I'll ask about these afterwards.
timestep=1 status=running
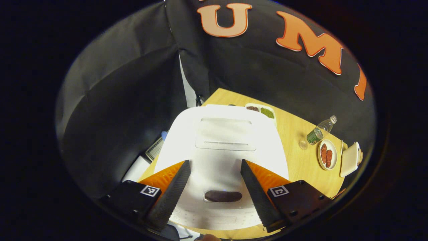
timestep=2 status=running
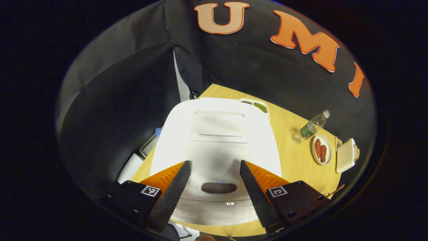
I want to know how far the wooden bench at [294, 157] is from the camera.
approximately 9.3 inches
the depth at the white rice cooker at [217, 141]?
approximately 7.7 inches
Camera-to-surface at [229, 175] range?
approximately 6.1 inches
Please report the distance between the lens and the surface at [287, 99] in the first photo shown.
approximately 19.7 inches
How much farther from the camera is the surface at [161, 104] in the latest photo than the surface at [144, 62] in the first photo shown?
15.6 inches
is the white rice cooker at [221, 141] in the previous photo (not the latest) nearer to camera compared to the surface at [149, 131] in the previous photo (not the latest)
yes
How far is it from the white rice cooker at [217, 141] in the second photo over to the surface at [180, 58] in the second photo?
approximately 29.5 inches
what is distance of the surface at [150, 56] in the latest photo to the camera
approximately 17.7 inches
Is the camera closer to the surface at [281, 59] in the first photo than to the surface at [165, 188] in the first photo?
no
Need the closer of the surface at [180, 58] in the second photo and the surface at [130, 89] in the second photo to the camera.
the surface at [130, 89] in the second photo
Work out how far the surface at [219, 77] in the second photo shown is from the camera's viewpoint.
approximately 23.4 inches
